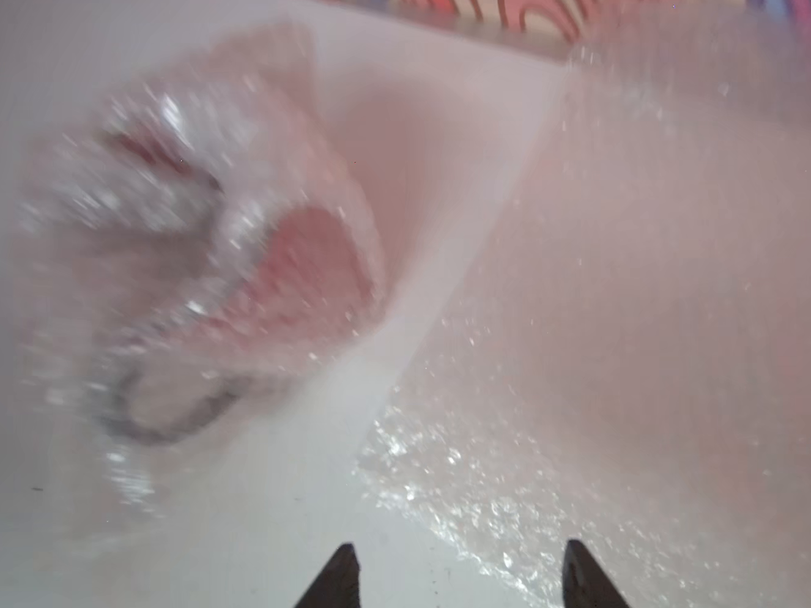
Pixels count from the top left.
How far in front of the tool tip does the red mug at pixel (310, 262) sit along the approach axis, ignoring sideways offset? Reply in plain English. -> The approach depth from the fingertips to the red mug at pixel (310, 262) is about 0.092 meters.
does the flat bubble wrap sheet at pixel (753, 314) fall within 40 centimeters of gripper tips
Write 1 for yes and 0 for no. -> 1
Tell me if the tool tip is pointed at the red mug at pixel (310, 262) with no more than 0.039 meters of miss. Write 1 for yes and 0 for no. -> 0
